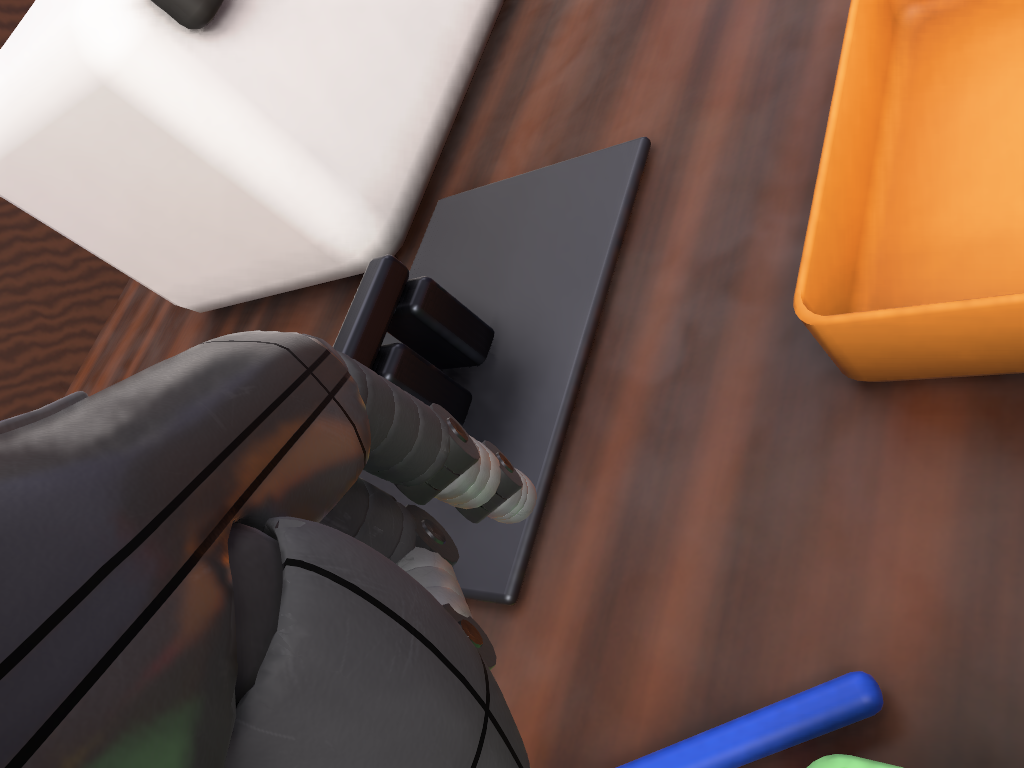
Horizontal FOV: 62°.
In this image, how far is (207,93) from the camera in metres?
0.362

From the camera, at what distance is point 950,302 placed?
0.198m

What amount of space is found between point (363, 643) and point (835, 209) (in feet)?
0.699

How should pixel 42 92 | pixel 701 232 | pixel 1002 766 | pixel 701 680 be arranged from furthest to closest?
1. pixel 42 92
2. pixel 701 232
3. pixel 701 680
4. pixel 1002 766

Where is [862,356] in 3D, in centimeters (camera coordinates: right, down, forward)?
(9.2, -0.7, 22.6)

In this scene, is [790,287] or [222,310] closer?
[790,287]

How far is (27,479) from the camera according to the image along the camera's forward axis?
0.063 m

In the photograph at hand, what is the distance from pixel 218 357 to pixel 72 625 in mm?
47

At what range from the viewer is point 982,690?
7.37 inches

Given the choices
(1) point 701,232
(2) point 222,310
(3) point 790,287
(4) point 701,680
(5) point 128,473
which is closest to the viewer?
(5) point 128,473

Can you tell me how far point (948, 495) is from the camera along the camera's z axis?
0.212m

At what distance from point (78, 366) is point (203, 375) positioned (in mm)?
1711

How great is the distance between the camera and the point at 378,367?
317 mm

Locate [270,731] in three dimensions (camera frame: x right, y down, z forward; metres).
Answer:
(-0.020, 0.029, 0.071)

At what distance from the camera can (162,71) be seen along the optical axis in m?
0.350

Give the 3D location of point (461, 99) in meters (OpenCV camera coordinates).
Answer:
(-0.028, -0.160, 0.483)

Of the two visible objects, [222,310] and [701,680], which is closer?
[701,680]

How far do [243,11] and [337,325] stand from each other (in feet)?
0.515

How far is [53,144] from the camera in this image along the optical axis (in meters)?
0.408

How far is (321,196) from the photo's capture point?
40.2cm

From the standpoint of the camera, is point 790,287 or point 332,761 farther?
point 790,287

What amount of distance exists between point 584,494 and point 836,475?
0.085 m

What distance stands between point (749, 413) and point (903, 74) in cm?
12.8
